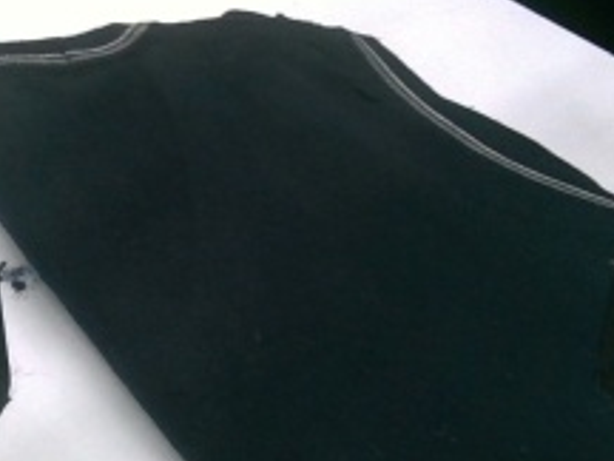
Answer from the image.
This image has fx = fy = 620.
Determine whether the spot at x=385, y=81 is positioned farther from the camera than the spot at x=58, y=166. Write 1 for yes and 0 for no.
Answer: 1
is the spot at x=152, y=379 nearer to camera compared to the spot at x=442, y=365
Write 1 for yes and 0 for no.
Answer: 1
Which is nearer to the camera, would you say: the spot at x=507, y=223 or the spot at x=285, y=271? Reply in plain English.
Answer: the spot at x=285, y=271
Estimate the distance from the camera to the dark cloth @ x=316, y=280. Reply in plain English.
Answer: It's about 9.1 inches away.
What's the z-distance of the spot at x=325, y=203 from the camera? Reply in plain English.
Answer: It's roughly 10.2 inches from the lens.
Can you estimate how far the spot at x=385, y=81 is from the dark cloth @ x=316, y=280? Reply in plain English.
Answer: Looks like 5.6 inches.
